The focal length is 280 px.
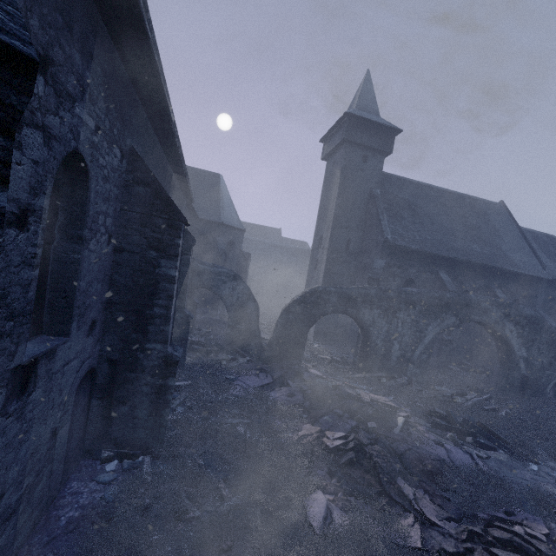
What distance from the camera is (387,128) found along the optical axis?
1903 cm

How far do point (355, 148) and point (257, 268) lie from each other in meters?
23.4

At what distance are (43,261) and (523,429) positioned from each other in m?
14.8

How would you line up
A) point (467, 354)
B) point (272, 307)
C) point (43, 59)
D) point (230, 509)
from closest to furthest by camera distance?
point (43, 59)
point (230, 509)
point (467, 354)
point (272, 307)

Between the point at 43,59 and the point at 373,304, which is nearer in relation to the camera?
the point at 43,59

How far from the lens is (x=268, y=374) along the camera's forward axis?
10.5m

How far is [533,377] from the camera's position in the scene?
14055 millimetres

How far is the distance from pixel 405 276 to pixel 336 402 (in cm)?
1121

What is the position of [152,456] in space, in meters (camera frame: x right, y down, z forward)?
(-2.63, 3.74, 5.82)

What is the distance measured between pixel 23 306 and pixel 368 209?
19.2 meters

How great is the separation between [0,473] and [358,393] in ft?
30.5

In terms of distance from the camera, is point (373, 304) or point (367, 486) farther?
point (373, 304)

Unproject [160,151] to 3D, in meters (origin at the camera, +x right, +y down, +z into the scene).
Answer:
(-3.24, -3.48, 7.65)

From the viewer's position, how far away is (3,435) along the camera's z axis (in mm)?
3051

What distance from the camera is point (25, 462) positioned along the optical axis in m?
3.56

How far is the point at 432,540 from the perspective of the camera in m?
4.52

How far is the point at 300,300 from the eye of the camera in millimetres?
12133

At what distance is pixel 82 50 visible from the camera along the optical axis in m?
3.34

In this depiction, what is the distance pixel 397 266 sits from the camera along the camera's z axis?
17.2 metres

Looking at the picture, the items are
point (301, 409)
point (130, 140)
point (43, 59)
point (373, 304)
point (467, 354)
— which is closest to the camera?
point (43, 59)

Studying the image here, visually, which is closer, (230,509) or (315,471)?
(230,509)

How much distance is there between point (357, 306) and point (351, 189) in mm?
9805

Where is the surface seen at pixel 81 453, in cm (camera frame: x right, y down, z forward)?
(-383, 341, 541)
